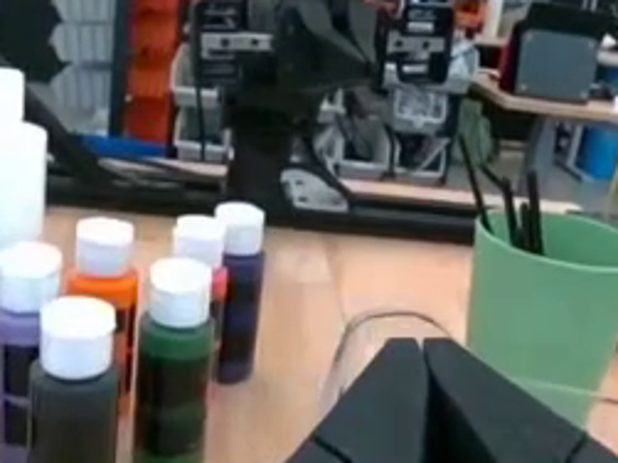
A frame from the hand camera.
### To move the white cap at (75, 316) away from the middle of the image, do I slide it right or left?
Left

### If the white cap at (75, 316) tows the cup behind it, which way is the pair heading in the image, right or left?
Left

### Looking at this photo directly, which side of the picture is the cup on, left or right?
Right

